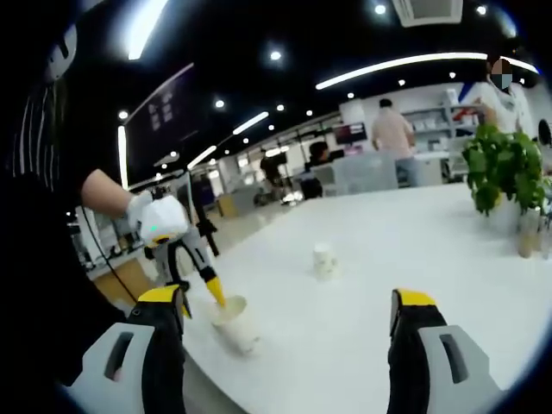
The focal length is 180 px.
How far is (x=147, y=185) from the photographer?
4706 millimetres

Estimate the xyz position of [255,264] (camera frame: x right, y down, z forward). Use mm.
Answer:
(-104, 188, 615)

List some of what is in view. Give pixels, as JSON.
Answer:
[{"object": "potted plant", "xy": [504, 168]}]

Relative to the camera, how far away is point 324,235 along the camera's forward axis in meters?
0.683

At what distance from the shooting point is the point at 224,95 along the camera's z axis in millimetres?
3037

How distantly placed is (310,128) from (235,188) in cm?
295.2

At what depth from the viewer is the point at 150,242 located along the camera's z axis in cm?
19.4

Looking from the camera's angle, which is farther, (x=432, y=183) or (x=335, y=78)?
(x=335, y=78)

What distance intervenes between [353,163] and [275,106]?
396.3 centimetres

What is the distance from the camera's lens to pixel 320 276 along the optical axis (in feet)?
1.410

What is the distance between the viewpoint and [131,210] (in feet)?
0.599

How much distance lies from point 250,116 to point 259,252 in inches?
184.26

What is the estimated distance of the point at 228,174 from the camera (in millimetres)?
5243

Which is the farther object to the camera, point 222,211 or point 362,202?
point 222,211

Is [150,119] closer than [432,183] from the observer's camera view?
Yes

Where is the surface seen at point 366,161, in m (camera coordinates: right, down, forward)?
(0.544, -0.326, 1.110)

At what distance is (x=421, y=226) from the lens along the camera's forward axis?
492mm

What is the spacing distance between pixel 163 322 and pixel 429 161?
9.692ft
